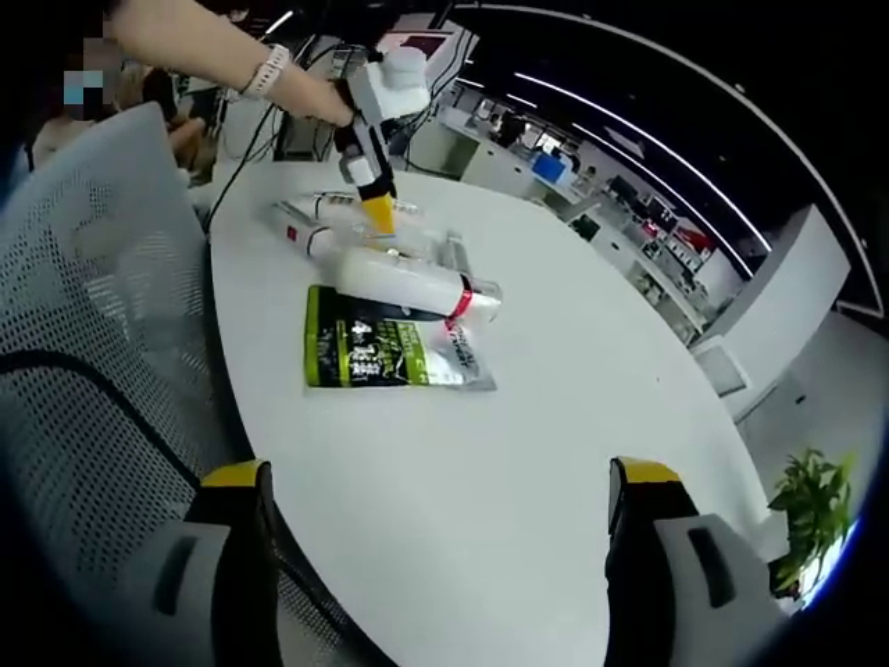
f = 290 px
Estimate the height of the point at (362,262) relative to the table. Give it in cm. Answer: It's 4 centimetres up.
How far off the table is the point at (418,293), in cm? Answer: Its height is 2 centimetres.
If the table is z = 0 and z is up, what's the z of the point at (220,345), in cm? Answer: It's 0 centimetres up.
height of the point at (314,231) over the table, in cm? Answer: Its height is 3 centimetres.
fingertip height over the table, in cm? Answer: The drop is 7 centimetres.
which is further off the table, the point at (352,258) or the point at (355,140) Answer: The point at (355,140) is higher.
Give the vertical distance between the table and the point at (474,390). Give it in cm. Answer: It's 0 centimetres up.
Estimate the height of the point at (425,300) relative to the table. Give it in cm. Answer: Its height is 2 centimetres.
